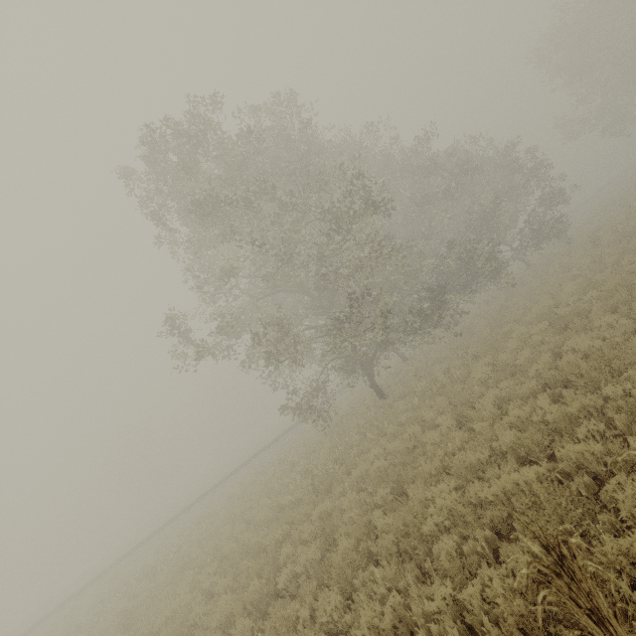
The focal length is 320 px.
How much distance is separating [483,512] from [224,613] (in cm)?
649

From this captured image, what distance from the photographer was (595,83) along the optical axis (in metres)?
28.7

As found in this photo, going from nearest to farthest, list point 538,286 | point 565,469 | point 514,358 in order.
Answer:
point 565,469 < point 514,358 < point 538,286

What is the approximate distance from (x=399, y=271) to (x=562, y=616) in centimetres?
1675

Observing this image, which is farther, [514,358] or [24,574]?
[24,574]

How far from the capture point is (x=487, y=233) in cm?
2059

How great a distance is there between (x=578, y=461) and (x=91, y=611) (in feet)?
77.3

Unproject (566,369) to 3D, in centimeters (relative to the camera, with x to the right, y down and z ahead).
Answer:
(589, 121, 752)

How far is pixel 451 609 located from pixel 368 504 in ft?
14.2

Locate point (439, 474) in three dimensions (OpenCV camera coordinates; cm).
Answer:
(297, 382, 777)

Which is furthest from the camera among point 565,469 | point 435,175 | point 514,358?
point 435,175

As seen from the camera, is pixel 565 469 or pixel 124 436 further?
pixel 124 436

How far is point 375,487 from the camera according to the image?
9.27 m

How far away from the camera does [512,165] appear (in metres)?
23.2

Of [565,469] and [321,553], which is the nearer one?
[565,469]

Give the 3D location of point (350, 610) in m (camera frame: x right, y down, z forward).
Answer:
(0.60, 5.48, 5.95)

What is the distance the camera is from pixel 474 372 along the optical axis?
457 inches

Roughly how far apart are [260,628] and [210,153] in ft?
49.8

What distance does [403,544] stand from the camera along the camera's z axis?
244 inches

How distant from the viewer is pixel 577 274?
14867mm

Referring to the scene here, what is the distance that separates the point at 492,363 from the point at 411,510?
25.2 ft

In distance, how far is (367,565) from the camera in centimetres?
654
